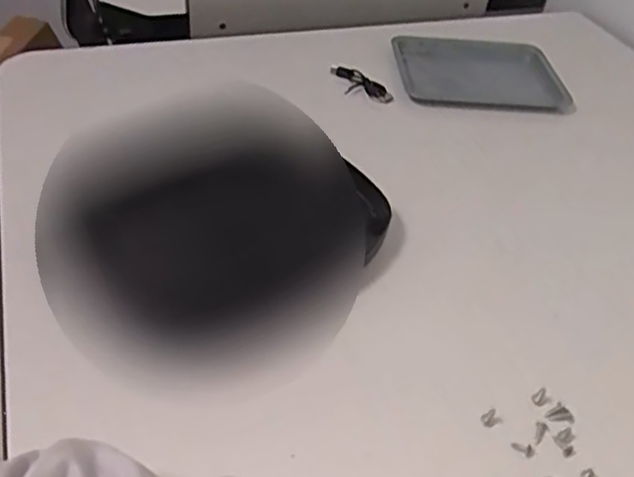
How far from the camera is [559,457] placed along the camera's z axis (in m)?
0.36

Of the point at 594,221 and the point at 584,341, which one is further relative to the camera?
the point at 594,221

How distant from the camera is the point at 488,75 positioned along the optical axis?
0.66 metres

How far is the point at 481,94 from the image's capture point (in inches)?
24.73

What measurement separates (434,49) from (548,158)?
0.629 ft

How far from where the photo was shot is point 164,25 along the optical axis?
72.8cm

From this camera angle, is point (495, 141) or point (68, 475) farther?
point (495, 141)

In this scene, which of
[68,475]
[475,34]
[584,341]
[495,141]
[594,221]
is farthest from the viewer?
[475,34]

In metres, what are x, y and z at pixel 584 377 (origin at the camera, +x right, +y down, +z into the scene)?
(0.167, 0.086, 0.403)

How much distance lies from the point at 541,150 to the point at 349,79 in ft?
0.64

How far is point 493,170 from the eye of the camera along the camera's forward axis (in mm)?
535

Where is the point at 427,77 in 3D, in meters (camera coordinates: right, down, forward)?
(0.110, -0.159, 0.637)

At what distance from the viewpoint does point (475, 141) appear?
571 mm

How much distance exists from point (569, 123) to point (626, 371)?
29.6 centimetres

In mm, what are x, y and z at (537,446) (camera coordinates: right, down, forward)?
(123, 116, 361)

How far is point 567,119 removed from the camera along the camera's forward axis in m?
0.63

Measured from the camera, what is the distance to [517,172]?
0.54 m

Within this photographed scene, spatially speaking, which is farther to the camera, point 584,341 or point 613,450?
point 584,341

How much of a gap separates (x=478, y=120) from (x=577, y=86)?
0.14 meters

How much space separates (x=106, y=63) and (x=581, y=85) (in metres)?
0.48

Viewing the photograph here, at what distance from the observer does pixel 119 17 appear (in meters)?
0.78

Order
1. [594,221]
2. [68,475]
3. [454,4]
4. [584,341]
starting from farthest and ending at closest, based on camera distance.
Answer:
[454,4]
[594,221]
[584,341]
[68,475]

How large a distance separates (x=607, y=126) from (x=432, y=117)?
174 millimetres
